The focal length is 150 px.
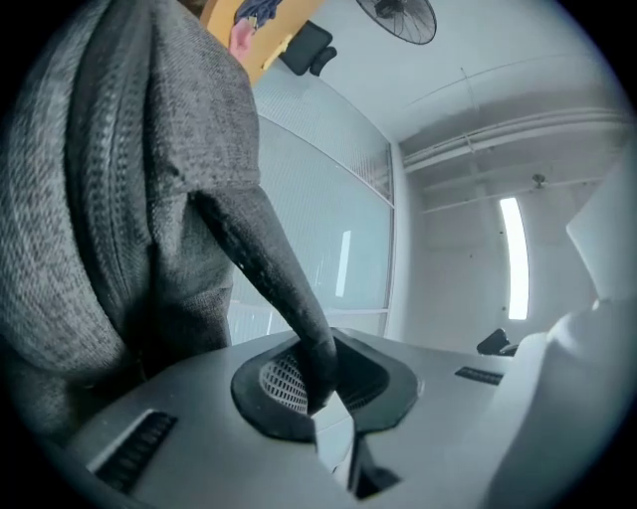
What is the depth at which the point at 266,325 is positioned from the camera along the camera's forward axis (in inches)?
27.32

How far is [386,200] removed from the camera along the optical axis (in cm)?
141.5

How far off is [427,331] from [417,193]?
205.5 cm

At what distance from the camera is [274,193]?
755 millimetres

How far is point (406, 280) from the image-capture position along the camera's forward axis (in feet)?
5.238

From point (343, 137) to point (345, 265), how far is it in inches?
42.87

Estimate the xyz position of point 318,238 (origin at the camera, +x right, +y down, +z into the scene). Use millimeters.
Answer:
(-7, -92, 914)

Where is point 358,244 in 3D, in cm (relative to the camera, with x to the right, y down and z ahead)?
(30.6, -6.9, 113.5)

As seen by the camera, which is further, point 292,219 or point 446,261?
point 446,261

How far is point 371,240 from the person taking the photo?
1.240m

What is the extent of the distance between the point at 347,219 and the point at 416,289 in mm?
1500

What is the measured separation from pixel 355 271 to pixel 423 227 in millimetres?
1693

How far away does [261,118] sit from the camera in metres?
0.684

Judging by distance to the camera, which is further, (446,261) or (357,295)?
(446,261)

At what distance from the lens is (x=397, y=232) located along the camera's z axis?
1503mm

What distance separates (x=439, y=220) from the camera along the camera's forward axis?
1.839 meters

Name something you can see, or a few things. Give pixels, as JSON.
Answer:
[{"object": "bag", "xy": [101, 198]}]

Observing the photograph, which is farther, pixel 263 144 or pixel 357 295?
pixel 357 295
